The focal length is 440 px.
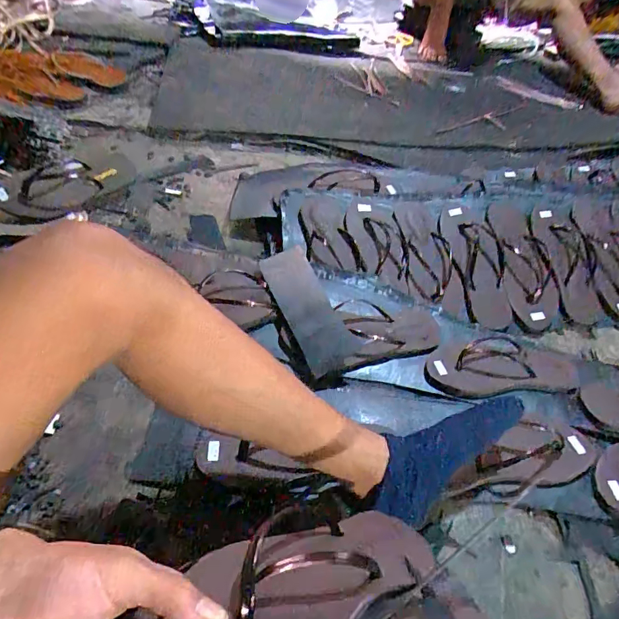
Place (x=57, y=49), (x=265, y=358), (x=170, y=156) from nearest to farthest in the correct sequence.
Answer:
(x=265, y=358) → (x=170, y=156) → (x=57, y=49)

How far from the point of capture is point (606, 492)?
1.775ft

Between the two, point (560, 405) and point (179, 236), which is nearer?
point (560, 405)

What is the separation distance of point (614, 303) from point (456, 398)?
411 mm

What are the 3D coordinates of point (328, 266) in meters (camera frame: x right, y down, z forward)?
(0.032, -0.071, 0.719)

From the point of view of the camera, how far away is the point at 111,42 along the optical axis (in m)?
1.03

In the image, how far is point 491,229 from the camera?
2.655 feet

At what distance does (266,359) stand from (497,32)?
177.6 centimetres

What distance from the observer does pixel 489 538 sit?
499 mm

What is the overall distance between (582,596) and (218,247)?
692 mm

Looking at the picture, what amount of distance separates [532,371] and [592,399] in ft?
0.28

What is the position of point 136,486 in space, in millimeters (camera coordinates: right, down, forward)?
(-199, 204, 506)

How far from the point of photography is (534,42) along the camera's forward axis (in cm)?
160.5

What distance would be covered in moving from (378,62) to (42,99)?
1.06 metres

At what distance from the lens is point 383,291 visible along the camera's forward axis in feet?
2.34

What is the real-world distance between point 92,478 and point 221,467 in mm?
149

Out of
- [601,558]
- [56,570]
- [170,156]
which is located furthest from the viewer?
[170,156]

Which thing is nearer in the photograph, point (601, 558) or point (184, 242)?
point (601, 558)

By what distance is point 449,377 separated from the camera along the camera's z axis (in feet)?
2.07

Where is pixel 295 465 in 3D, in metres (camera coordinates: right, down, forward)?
(-0.017, 0.183, 0.515)

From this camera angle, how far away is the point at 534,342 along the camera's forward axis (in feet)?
2.34

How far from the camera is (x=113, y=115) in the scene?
3.129ft
